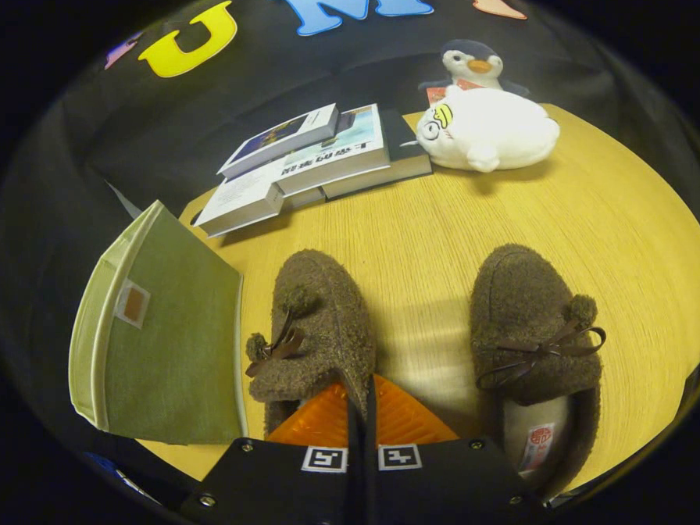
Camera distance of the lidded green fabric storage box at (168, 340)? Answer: Approx. 180 mm
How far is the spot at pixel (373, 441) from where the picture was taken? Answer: Approx. 71 mm
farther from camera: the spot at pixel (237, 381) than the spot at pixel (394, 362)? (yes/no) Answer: Yes
